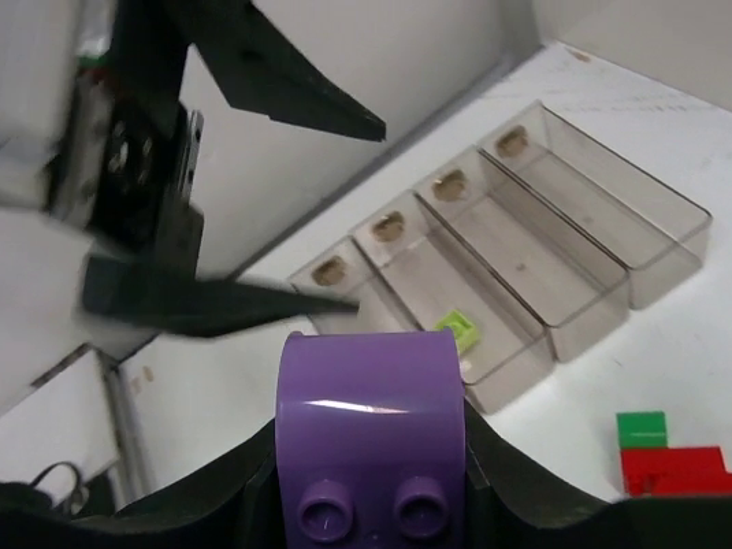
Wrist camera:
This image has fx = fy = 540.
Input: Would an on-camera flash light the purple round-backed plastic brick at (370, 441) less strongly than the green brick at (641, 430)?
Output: no
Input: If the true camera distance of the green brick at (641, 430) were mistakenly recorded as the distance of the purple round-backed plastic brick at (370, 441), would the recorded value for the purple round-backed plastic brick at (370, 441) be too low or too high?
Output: too high
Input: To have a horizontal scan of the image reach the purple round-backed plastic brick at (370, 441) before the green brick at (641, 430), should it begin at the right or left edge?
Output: left
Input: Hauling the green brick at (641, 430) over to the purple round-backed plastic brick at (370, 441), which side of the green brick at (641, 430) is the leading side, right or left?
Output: left
